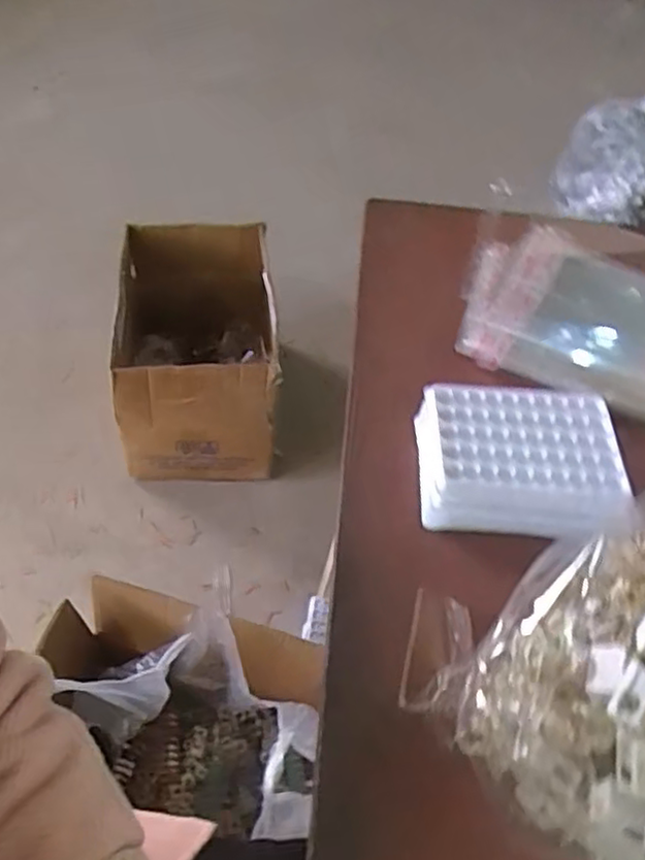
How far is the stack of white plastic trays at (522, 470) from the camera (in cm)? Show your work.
Edge pixels: (417, 462), (624, 462)
Physical span ≈ 14.5 cm
Span in pixels = 624 - 417 = 207 px
Focal length ≈ 710 px
Depth = focal length × physical span / span in pixels = 710 × 14.5 / 207 = 49.7 cm
